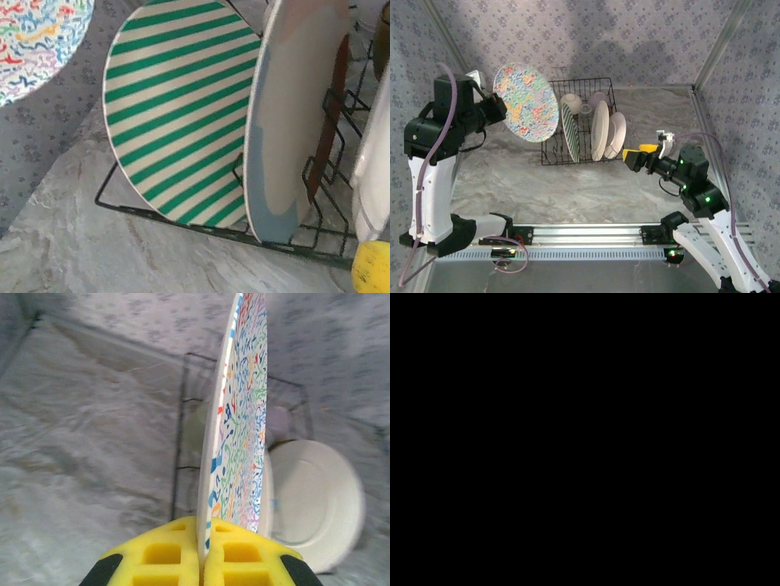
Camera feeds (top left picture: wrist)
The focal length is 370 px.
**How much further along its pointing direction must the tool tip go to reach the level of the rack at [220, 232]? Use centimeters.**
18 cm

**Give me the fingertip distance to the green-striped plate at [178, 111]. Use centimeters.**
29 cm

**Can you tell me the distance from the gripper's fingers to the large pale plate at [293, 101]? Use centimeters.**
23 cm

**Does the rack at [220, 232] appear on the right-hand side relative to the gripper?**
yes

